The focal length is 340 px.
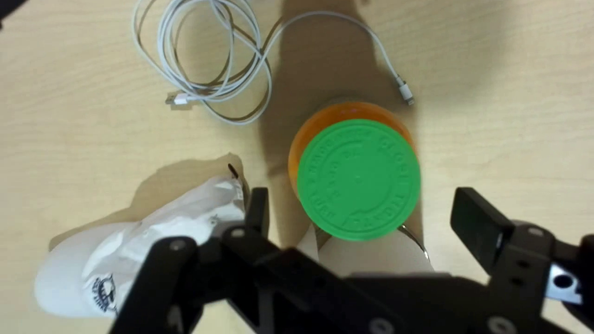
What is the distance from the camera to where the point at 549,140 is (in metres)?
0.354

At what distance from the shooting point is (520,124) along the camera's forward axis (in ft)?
1.159

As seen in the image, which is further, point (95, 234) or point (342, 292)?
point (95, 234)

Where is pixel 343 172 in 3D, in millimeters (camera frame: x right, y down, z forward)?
(27, 3, 205)

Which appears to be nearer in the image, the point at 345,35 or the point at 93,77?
the point at 345,35

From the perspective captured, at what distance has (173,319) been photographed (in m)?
0.080

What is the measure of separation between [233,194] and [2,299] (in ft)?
1.335

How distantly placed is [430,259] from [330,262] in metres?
0.120

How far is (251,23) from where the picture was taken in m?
0.354

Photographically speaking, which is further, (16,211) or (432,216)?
(16,211)

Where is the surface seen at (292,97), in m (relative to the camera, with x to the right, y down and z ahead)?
(-0.007, -0.076, 0.371)

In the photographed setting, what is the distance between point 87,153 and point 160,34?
17.3cm

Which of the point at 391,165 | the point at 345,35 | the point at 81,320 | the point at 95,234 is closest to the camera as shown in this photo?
the point at 391,165

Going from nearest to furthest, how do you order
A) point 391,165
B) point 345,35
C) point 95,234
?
point 391,165 < point 345,35 < point 95,234

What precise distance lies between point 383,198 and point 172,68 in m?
0.287

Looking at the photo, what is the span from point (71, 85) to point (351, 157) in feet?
1.189

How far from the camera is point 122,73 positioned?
38.4 cm

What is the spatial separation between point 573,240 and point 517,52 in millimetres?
218

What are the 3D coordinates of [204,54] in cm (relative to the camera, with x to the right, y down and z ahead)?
(-10.2, -12.2, 36.9)

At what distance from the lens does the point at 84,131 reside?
16.04 inches

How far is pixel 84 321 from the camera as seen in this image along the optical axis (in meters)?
0.476

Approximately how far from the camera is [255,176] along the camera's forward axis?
1.304 ft

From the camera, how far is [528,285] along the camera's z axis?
0.085 m
